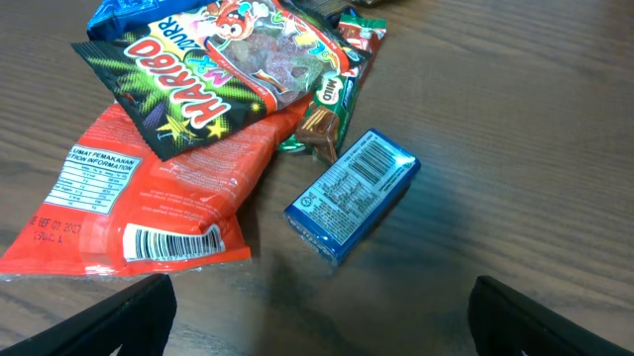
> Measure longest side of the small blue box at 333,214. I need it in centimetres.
7.7 centimetres
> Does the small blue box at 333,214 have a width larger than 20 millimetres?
yes
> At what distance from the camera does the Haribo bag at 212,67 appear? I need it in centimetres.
20.2 centimetres
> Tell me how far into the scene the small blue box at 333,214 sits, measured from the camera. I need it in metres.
0.169 metres
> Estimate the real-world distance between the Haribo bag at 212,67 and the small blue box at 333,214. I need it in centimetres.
12.0 centimetres
